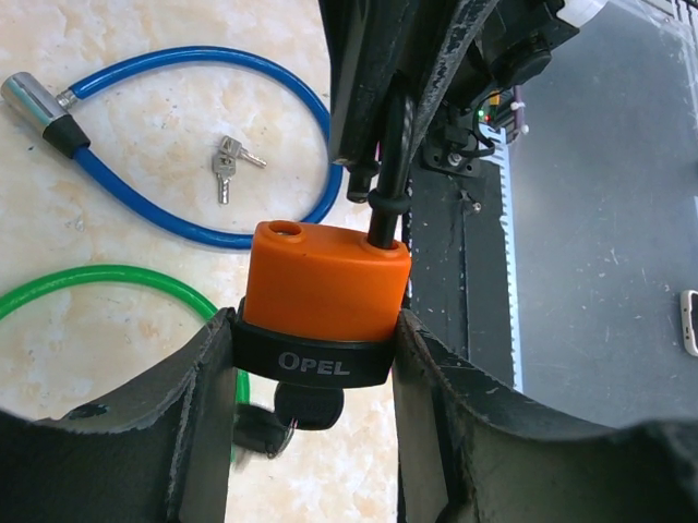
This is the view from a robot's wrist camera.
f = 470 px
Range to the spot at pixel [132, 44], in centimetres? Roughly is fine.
roughly 36 cm
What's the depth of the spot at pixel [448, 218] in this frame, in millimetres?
roughly 469 mm
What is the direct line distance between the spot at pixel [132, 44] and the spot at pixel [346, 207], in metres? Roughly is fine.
roughly 0.22 m
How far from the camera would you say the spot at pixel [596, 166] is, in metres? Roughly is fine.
roughly 0.60 m
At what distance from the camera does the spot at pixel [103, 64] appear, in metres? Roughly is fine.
roughly 0.35 m
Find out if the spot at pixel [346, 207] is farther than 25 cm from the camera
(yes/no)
yes
